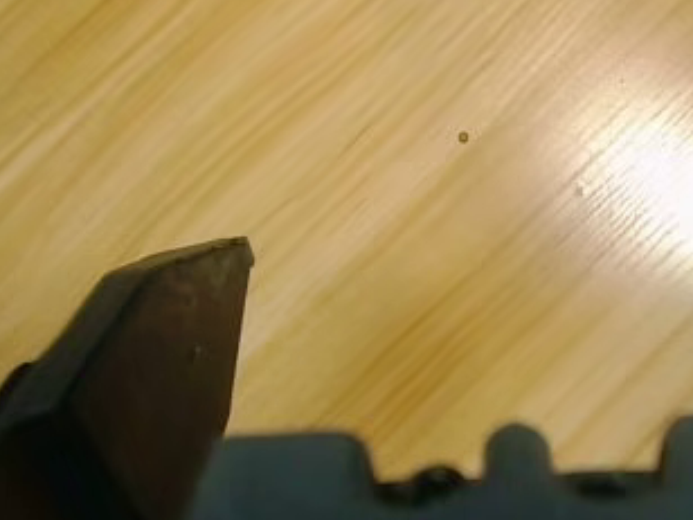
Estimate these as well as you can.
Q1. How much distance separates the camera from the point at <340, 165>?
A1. Roughly 22 centimeters.

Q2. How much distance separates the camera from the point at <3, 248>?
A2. Roughly 23 centimeters.

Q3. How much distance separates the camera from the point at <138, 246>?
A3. Roughly 23 centimeters.

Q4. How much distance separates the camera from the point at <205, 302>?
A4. Roughly 11 centimeters.

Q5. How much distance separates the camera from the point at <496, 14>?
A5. Roughly 22 centimeters.

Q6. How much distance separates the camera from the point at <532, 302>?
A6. Roughly 22 centimeters.

